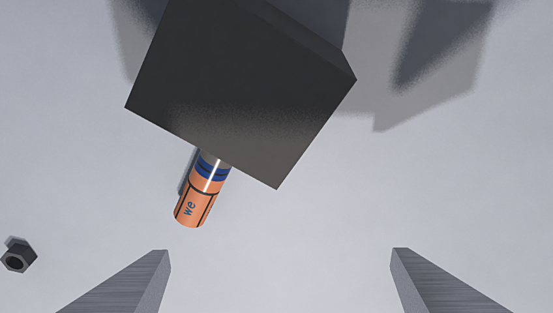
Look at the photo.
The range from the camera to pixel <50, 53> is 13.5 cm.
Pixel <179, 27> has a depth from the camera of 9.0 cm.
In the depth comparison of the block at pixel <240, 83> and the battery at pixel <201, 190>, the closer one is the block.
Of pixel <207, 93> and the nut at pixel <15, 261>, the lower depth value goes to pixel <207, 93>.
From the lens, pixel <358, 298> is about 18.6 cm away.
The direct distance between pixel <66, 222> and the battery at pixel <201, 190> works out to 8.1 cm.
distance from the block at pixel <240, 83> to the nut at pixel <15, 261> is roughly 17.0 cm
Pixel <306, 82> sits 9.4 cm from the camera.
